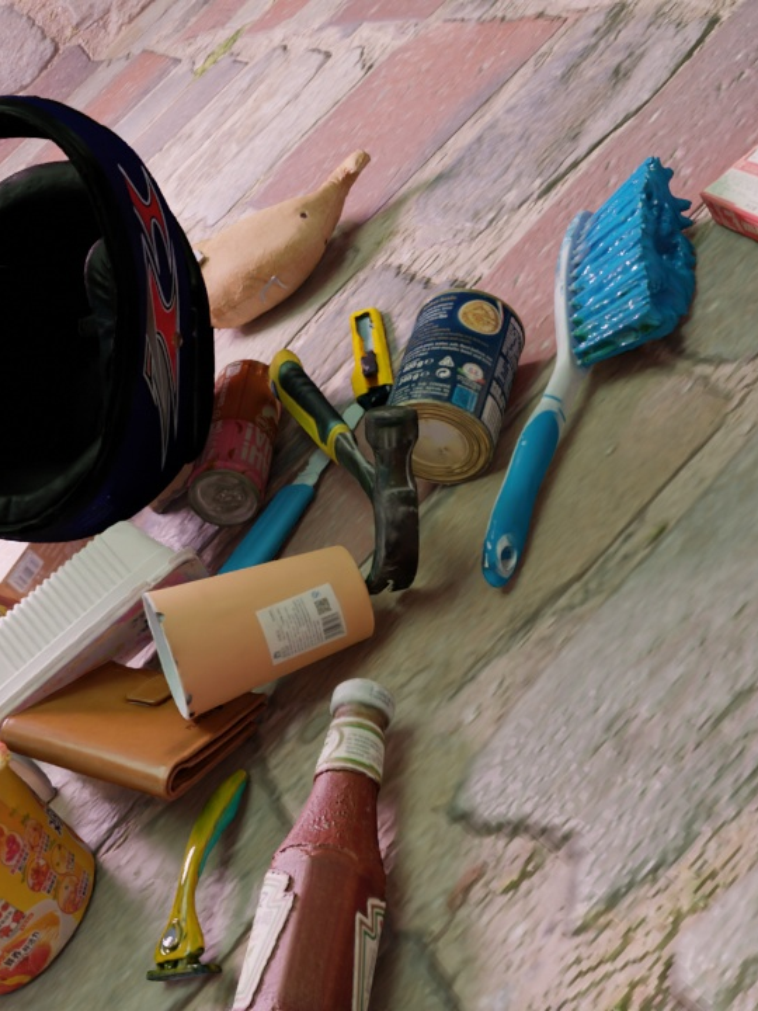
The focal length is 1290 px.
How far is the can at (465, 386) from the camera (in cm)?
83.5
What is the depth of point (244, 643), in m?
0.721
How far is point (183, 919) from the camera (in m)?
0.698
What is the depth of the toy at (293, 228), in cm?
120.3
